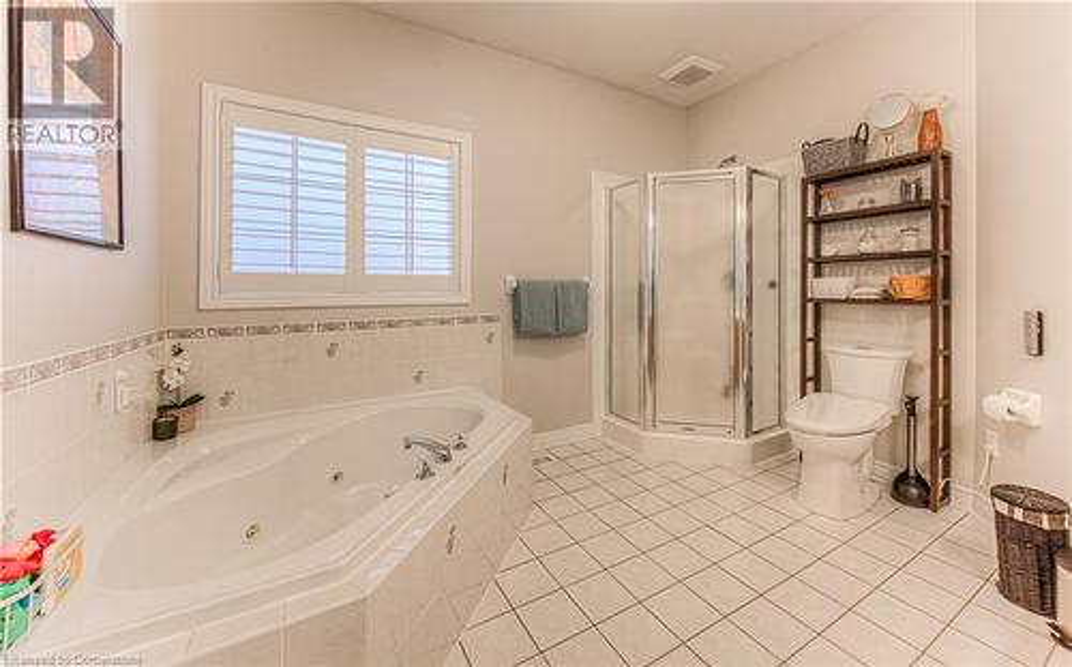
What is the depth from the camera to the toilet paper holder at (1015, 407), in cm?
176.7
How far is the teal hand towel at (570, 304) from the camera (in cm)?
289.8
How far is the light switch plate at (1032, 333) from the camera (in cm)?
172.5
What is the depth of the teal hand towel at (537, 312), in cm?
278.9
